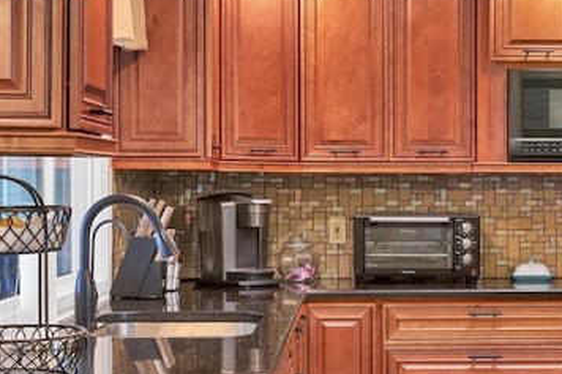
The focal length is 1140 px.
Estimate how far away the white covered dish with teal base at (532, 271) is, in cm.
473.8
